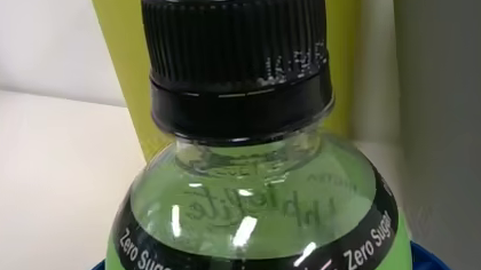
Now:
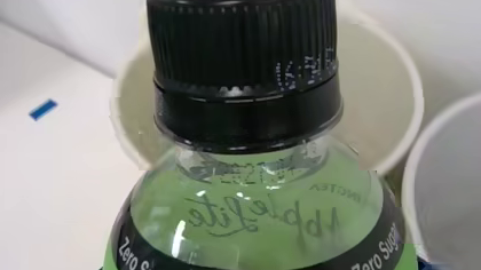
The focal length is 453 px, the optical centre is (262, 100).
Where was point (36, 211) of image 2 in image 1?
out of view
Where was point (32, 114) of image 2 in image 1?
out of view
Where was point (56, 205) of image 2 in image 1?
out of view
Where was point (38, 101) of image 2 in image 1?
out of view
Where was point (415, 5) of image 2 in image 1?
out of view
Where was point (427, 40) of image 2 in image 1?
out of view
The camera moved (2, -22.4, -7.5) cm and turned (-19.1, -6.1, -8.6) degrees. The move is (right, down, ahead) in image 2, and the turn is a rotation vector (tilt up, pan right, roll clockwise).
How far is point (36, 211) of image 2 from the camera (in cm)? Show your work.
Match in image 1: out of view, so can't triangulate
Depth ≈ 51.3 cm
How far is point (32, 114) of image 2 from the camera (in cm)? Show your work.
Match in image 1: out of view, so can't triangulate
Depth ≈ 63.2 cm
